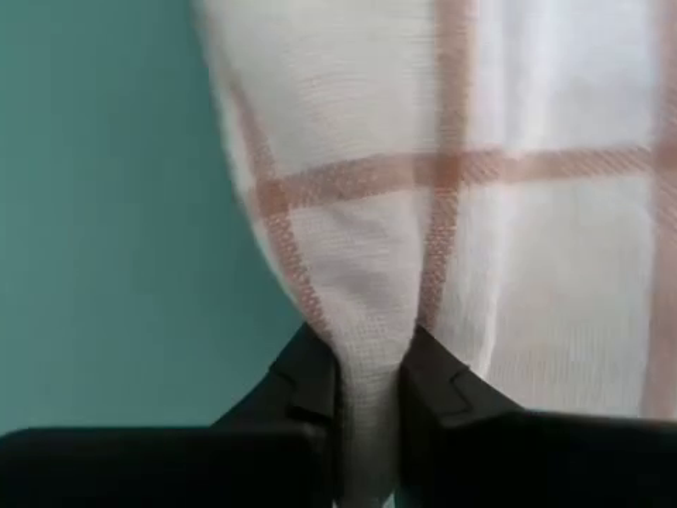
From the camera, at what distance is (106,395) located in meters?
0.12

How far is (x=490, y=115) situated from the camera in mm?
110

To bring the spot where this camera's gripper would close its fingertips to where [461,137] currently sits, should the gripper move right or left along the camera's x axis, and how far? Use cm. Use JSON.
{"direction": "right", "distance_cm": 2.7}

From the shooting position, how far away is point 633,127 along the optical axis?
4.50 inches

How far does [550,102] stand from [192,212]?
91 millimetres

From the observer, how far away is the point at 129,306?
116mm

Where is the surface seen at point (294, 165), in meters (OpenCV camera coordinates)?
(-0.010, -0.020, 0.104)

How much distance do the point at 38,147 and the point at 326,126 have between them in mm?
74

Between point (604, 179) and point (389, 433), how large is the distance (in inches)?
3.22

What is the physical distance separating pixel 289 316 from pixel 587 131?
86mm

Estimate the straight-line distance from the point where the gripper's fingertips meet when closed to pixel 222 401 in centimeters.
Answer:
4.1

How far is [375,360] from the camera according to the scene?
83 millimetres

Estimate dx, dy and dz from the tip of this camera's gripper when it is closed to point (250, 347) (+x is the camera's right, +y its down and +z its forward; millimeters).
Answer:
(-25, 6, 10)

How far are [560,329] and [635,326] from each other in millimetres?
19

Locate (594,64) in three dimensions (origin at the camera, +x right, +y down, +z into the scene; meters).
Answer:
(0.060, -0.045, 0.112)

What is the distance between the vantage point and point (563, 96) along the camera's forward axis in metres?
0.11

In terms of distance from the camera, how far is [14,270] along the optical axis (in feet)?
0.37

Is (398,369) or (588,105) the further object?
(588,105)

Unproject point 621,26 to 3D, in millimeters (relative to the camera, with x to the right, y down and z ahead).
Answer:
(65, -53, 110)

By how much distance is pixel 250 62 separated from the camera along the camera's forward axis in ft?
0.34

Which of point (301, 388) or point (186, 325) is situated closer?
point (301, 388)

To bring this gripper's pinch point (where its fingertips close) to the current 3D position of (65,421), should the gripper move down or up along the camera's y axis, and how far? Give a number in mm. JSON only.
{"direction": "down", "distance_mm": 28}

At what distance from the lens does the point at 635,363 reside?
12.0cm
